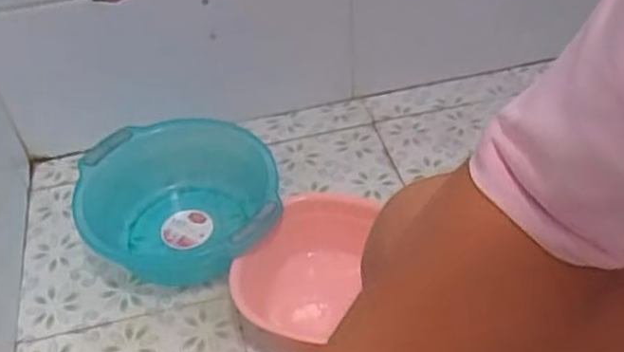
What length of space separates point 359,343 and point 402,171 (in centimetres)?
88.1

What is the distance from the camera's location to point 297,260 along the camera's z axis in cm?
97.0

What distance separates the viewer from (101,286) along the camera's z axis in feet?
3.274

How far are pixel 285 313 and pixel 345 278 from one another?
0.343ft

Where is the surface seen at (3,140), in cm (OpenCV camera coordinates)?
(-56.5, -6.4, 120.2)

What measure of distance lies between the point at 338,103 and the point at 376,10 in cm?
20.1

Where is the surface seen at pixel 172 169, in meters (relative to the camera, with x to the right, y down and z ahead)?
(-0.239, -0.011, 1.123)

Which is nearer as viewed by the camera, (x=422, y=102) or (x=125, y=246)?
(x=125, y=246)

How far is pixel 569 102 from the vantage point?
0.264m

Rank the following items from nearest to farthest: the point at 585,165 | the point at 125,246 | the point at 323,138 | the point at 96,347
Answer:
the point at 585,165, the point at 96,347, the point at 125,246, the point at 323,138

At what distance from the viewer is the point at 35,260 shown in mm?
1050

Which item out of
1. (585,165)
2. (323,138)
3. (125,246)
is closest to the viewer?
(585,165)

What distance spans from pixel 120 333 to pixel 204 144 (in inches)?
13.36

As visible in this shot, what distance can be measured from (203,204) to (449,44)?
55.5cm

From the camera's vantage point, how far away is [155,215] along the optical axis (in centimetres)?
111.5

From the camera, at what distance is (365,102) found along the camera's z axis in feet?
4.162

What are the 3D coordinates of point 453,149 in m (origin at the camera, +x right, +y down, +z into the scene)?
(0.249, -0.047, 1.156)

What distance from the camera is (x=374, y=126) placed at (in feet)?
4.020

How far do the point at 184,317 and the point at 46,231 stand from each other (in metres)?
0.317

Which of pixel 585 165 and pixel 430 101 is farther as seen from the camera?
pixel 430 101

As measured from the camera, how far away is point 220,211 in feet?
3.665

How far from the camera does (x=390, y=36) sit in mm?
1207
